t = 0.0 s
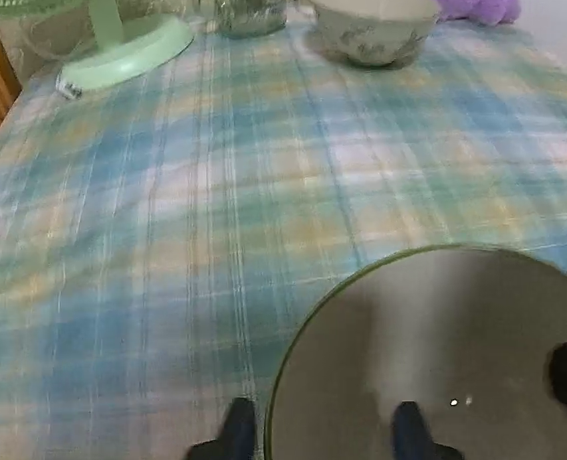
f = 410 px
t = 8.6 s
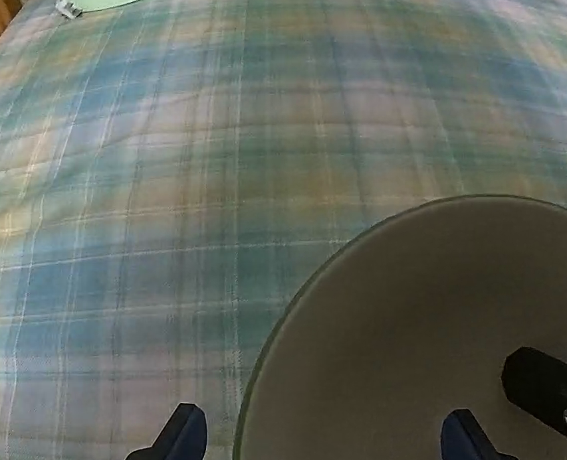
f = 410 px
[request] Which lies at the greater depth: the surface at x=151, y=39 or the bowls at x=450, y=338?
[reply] The surface at x=151, y=39
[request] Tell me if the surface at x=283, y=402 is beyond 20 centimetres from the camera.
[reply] No
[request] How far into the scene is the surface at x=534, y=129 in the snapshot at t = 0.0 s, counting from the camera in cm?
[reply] Approximately 31.8 centimetres
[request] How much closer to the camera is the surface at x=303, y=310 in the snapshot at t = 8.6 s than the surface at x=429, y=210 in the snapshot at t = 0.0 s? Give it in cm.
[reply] 17.1 centimetres
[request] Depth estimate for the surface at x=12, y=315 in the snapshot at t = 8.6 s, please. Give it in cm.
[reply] Approximately 18.5 centimetres
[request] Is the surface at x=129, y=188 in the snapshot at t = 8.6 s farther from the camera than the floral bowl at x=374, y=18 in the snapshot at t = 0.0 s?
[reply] No
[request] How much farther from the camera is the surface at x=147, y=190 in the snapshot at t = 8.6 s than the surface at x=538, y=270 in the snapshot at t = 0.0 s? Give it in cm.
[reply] 10.1 centimetres
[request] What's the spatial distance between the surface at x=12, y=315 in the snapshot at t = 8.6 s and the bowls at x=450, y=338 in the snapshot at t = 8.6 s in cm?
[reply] Approximately 21.2 centimetres
